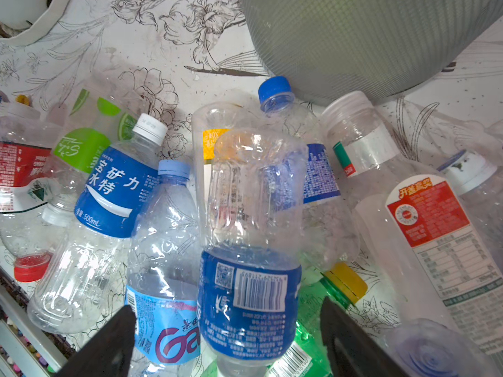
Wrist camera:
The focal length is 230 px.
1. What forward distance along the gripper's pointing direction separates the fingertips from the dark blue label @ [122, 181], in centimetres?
13.1 cm ahead.
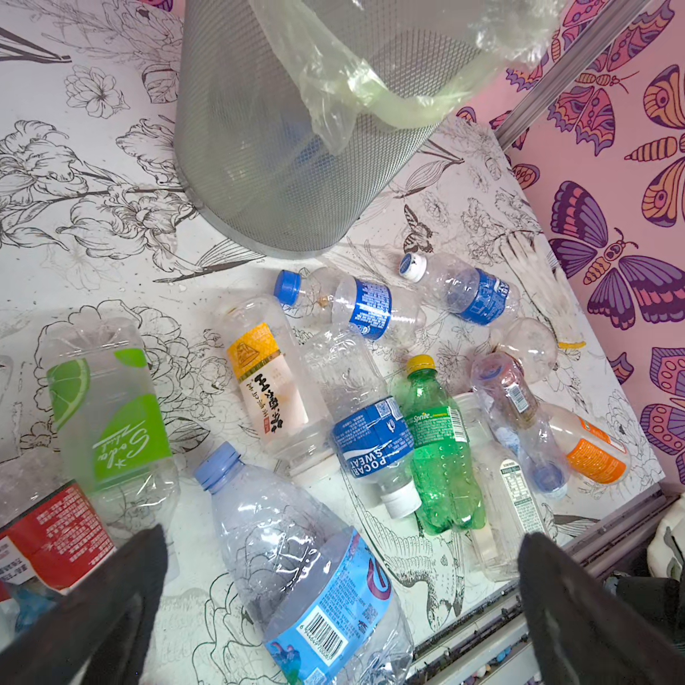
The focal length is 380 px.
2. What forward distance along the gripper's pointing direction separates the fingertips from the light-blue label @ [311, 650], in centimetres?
7.7 cm ahead.
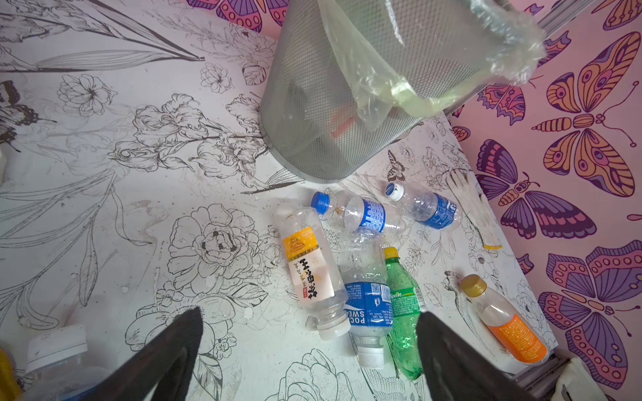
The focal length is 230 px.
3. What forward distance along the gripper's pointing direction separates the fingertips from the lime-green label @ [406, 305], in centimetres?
15.1 cm ahead.
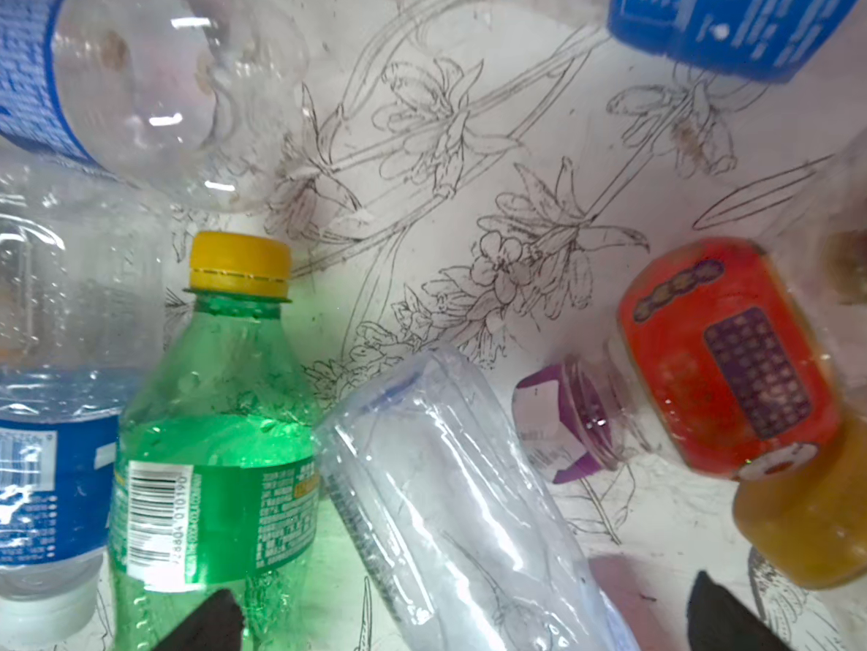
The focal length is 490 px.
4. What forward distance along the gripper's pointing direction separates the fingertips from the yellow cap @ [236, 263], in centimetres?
8.1 cm ahead.
